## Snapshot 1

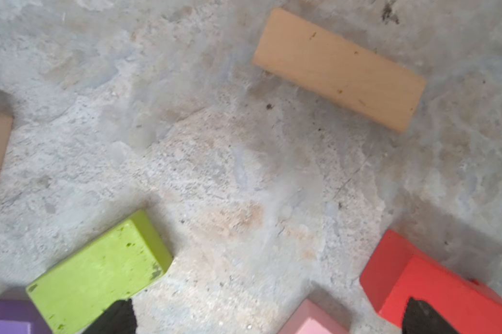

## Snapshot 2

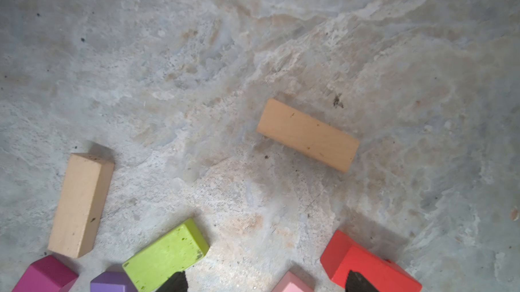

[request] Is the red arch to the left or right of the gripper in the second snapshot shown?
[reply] right
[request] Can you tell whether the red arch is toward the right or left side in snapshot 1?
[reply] right
